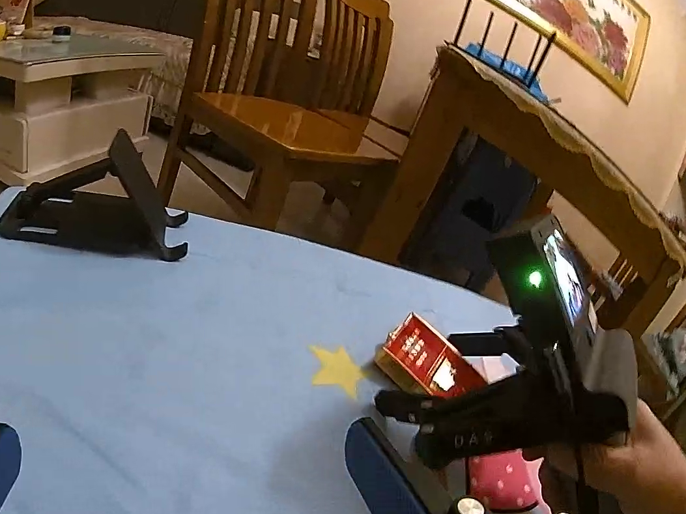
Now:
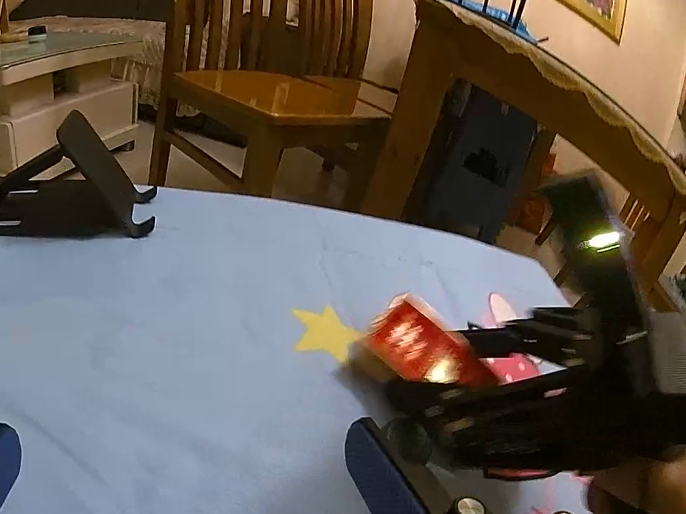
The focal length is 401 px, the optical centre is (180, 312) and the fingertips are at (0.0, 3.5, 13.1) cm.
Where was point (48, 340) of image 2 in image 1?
[84, 350]
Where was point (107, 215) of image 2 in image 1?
[143, 236]
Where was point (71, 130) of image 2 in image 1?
[120, 150]
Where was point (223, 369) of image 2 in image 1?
[249, 393]
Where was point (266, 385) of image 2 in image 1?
[286, 410]
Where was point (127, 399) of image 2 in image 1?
[159, 412]
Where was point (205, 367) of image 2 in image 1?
[233, 389]
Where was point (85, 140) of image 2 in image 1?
[131, 160]
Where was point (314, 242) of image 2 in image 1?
[331, 283]
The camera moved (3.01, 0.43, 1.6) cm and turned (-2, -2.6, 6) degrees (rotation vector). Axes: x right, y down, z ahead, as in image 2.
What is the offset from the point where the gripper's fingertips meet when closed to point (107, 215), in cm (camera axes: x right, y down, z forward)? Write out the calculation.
Same point in image 1: (143, 236)
Lens distortion: small
Corrected for the turn = (143, 236) rotated by (2, 2.6, -6) degrees = (153, 225)
Shift in x = 153 - 107 = 46 px
Pixels from centre = 153 - 180 = -27 px
Depth = (focal length * move right - pixels from centre * move ahead) / shift = (401 * 3.01 - (-27) * 1.6) / 46 = (1207.01 - (-43.2)) / 46 = 1250.21 / 46 = 27.2 cm
Right of the camera ~ -5.2 cm
Down from the camera ~ -6.8 cm
From the fingertips = (right, down, depth) - fingertips = (-5.2, -6.8, 27.2) - (0.0, 3.5, 13.1) = (-5.2, -10.3, 14.1) cm
Between the fingers? no
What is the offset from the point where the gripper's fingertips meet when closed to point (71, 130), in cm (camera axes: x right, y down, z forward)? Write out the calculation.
Same point in image 1: (120, 150)
Lens distortion: too large to triangulate
Estimated depth ~ 24.4 cm
Right of the camera ~ -7.4 cm
Down from the camera ~ -12.3 cm
From the fingertips = (right, down, depth) - fingertips = (-7.4, -12.3, 24.4) - (0.0, 3.5, 13.1) = (-7.4, -15.8, 11.3) cm
Between the fingers? no
